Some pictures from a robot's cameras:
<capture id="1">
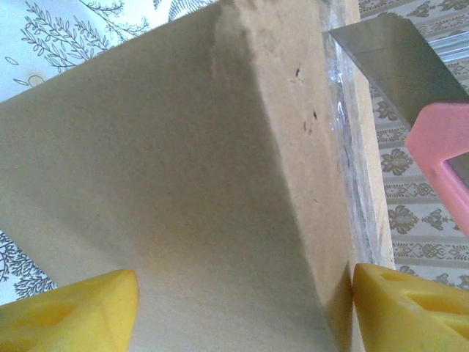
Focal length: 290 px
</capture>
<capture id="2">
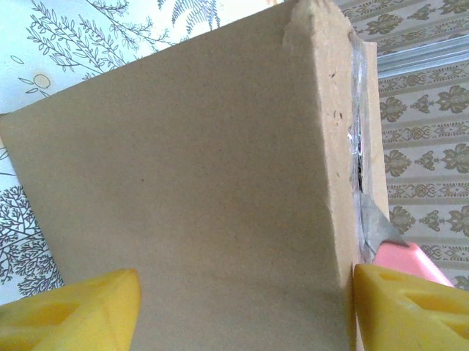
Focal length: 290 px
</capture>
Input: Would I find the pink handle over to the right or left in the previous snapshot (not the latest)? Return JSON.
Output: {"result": "right"}
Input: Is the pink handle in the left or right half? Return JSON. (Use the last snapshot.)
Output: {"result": "right"}
